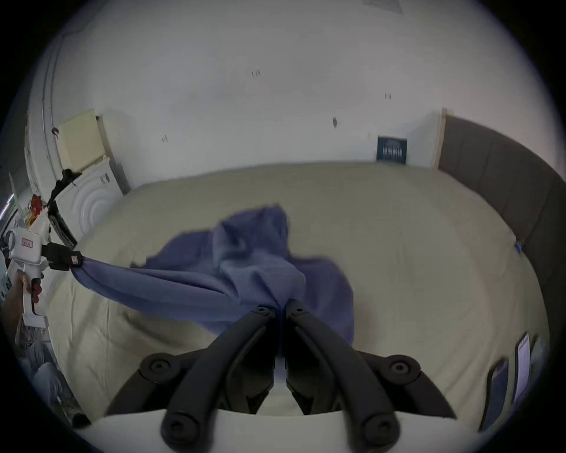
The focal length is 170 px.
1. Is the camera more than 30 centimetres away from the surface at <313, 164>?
Yep
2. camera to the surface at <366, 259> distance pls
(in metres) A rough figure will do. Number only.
0.25
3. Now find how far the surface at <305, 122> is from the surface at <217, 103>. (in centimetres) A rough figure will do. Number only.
45
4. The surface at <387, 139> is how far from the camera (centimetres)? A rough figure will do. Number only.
66
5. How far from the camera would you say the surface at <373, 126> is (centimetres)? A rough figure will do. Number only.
64
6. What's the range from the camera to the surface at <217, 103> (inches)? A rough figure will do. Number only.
25
